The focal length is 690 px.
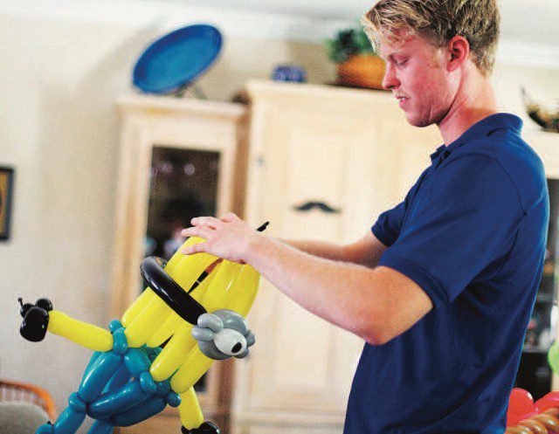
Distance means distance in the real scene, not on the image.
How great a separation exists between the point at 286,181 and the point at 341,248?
1811mm

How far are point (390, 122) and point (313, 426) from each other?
1.43m

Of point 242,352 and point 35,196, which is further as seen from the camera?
point 35,196

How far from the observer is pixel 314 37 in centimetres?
374

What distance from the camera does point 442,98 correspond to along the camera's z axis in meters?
1.05

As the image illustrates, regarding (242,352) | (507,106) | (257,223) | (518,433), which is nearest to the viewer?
(242,352)

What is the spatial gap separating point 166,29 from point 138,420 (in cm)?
282

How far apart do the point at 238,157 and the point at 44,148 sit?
1032mm

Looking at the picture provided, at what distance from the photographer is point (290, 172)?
3.13 m

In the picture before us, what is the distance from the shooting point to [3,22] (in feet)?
11.5

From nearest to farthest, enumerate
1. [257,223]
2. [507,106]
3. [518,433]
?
1. [518,433]
2. [257,223]
3. [507,106]

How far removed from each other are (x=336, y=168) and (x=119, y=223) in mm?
1036

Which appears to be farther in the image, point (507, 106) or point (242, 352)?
point (507, 106)

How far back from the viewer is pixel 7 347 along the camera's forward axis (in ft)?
11.5

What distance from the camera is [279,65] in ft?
11.2

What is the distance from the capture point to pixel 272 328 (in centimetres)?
308

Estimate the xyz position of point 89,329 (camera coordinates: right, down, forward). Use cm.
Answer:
(-31, 18, 112)

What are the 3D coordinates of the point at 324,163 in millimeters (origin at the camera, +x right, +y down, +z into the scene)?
(206, -244, 3164)

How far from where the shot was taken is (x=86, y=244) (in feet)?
11.7

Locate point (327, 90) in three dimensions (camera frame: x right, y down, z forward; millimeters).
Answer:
(215, -572, 3117)

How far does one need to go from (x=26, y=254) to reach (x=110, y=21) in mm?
1284

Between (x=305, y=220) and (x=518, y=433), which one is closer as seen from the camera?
(x=518, y=433)

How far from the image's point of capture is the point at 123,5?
11.8 ft
